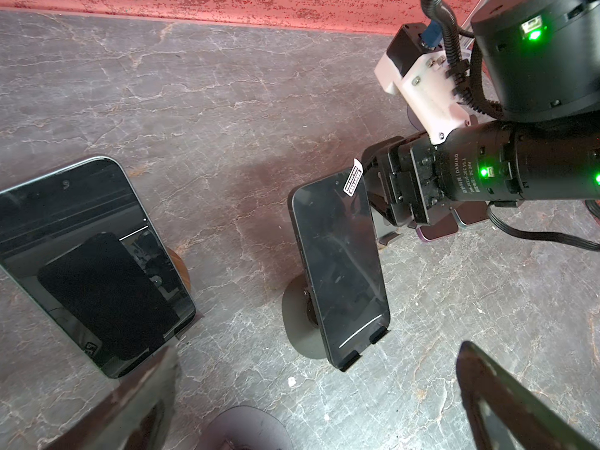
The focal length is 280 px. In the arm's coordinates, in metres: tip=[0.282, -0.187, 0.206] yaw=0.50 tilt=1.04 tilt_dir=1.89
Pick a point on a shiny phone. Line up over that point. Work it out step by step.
Shiny phone: at (339, 267)
Spot straight below the gripper: (251, 376)
Error right in the image ≈ 0.051 m
Error up in the image ≈ 0.068 m
Image right, in the arm's axes = (cos(yaw), sin(yaw)) = (cos(0.50), sin(0.50)) = (0.878, 0.479)
Image up, in the arm's axes = (-sin(yaw), cos(yaw)) = (-0.479, 0.878)
Move = error right × image right + error up × image up = 0.051 × (0.878, 0.479) + 0.068 × (-0.479, 0.878) = (0.012, 0.084) m
New position = tip + move = (0.282, -0.187) + (0.012, 0.084) = (0.294, -0.103) m
Length of the move = √(0.012² + 0.084²) = 0.085 m
Lined up before the move (within 0.02 m)? 0.085 ≥ 0.02, so no
